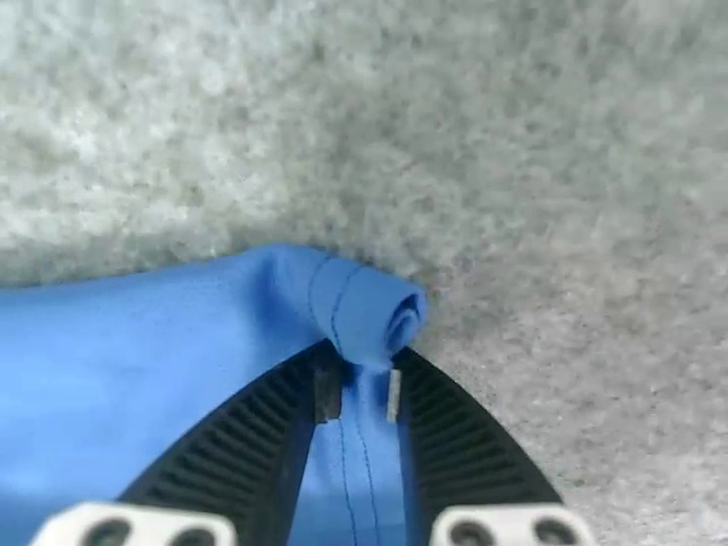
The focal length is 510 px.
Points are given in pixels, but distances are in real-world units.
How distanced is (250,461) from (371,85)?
0.229 ft

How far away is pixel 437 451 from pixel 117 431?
0.298ft

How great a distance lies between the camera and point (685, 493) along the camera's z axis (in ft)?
0.493

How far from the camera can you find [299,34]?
0.089 metres

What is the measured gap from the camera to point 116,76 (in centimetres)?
9.4

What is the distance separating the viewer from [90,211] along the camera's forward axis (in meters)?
0.108

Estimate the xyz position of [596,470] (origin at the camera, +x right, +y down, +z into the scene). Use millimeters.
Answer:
(63, 56, 146)

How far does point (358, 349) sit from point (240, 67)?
0.201 ft

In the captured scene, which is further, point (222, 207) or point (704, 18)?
point (222, 207)

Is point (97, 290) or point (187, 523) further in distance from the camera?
point (97, 290)

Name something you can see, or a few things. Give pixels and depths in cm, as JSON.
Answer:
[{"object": "blue shirt", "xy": [138, 354], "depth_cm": 12.2}]

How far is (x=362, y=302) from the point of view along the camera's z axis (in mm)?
108

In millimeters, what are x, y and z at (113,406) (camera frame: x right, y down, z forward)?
(-67, 34, 131)

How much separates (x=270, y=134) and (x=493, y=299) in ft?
0.195

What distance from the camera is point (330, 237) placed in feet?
0.356

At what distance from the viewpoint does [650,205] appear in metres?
0.102

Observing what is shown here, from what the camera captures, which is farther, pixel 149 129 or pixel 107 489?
pixel 107 489

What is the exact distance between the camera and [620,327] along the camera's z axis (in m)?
0.119
